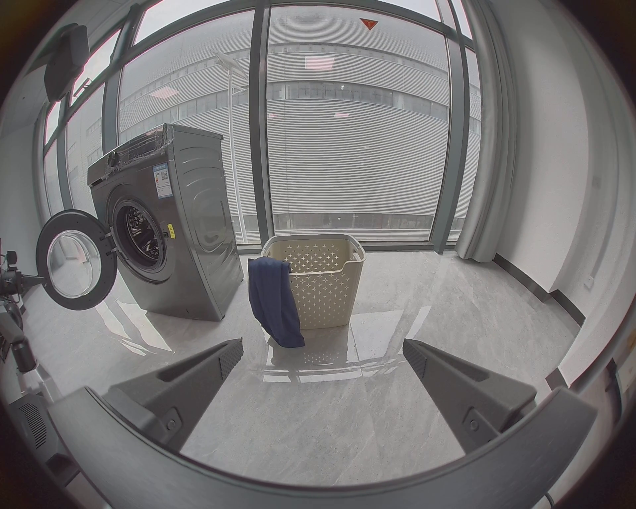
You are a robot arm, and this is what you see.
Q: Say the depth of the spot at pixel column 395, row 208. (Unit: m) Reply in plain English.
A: The distance from the camera to the spot at pixel column 395, row 208 is 1.338 m.
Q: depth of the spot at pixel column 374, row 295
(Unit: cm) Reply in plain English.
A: Looking through the camera, the spot at pixel column 374, row 295 is about 93.1 cm away.
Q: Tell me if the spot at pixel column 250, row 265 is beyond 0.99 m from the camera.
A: no
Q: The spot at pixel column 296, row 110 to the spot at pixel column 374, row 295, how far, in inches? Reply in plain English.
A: Between the spot at pixel column 296, row 110 and the spot at pixel column 374, row 295, the distance is 50.9 in.
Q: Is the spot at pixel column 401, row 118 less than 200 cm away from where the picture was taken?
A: yes
